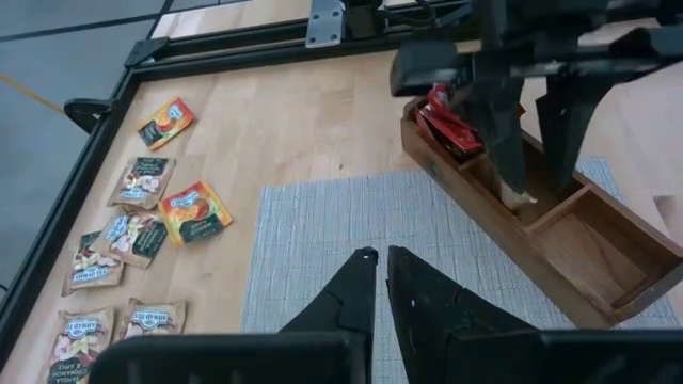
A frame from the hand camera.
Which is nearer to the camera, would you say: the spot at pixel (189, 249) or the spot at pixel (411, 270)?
Pretty sure it's the spot at pixel (411, 270).

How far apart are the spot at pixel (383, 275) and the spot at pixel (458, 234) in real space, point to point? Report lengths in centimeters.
I'd say 8.2 centimeters.

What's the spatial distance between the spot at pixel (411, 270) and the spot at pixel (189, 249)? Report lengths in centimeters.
I'd say 35.2 centimeters.

